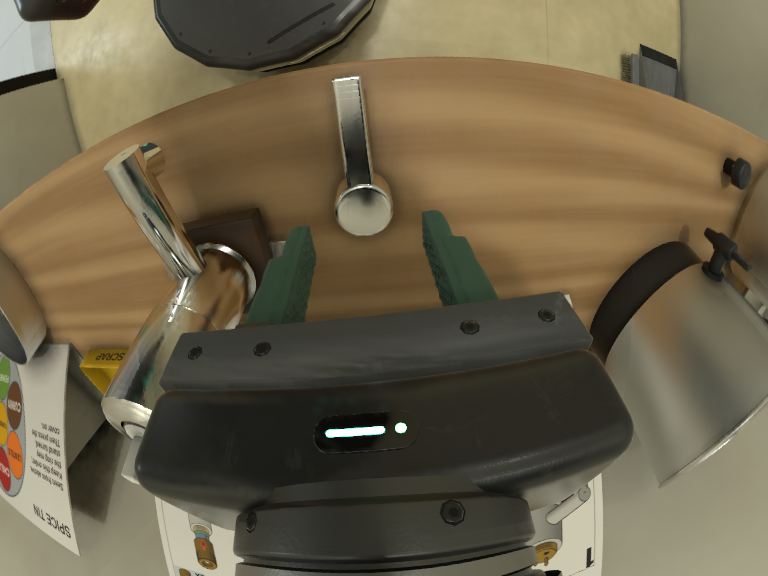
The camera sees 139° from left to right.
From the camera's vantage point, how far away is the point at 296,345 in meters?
0.073

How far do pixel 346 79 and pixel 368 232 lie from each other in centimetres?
9.3

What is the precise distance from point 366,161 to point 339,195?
2.6cm

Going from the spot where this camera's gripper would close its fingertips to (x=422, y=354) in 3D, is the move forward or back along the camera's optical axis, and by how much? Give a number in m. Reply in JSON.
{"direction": "back", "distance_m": 0.094}

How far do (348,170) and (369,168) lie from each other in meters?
0.012

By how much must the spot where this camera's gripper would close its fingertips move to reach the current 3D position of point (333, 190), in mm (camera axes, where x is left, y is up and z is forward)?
(25, 37, 40)

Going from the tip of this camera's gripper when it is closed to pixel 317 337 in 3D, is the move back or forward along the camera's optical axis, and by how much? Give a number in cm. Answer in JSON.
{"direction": "back", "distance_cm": 8.7}

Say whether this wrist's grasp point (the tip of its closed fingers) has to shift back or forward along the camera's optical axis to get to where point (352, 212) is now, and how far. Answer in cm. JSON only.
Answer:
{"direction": "forward", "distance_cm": 2.4}

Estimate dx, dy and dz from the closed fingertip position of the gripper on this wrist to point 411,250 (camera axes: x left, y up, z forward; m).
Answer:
(-0.029, 0.000, 0.073)

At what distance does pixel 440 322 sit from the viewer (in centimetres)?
7.5

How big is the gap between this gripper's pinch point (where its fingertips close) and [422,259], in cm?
8.7

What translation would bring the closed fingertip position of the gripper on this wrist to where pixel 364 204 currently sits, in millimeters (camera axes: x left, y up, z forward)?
(3, 22, 21)

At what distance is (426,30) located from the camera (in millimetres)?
687

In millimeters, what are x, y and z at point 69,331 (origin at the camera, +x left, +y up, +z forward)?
(413, -57, 266)

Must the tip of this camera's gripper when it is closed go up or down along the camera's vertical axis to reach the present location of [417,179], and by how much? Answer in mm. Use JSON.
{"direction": "up", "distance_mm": 44}

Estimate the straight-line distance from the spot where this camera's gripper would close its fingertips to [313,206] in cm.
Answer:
6.7

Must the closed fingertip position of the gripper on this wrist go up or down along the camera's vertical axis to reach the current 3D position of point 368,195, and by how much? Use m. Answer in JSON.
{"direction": "up", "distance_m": 0.026}

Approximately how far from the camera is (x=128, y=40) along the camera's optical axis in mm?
556

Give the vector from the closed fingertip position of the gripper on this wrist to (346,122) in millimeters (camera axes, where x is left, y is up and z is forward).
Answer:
(12, 61, -8)

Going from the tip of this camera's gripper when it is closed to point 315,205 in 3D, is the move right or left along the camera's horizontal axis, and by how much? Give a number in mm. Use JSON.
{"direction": "left", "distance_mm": 38}
